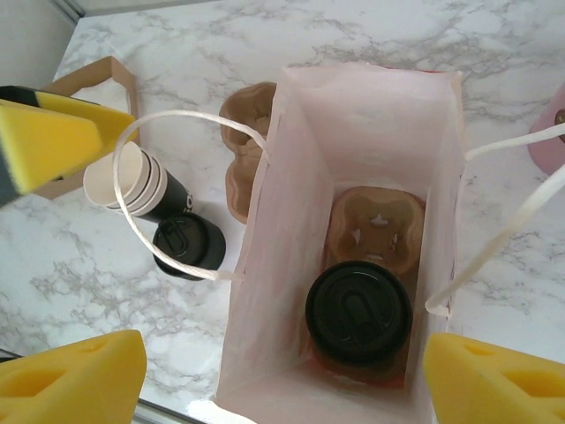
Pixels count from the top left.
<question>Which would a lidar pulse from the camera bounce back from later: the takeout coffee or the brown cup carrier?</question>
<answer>the brown cup carrier</answer>
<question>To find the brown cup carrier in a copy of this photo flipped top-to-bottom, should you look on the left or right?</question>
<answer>right</answer>
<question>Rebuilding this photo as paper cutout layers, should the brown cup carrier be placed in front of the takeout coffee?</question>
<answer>no</answer>
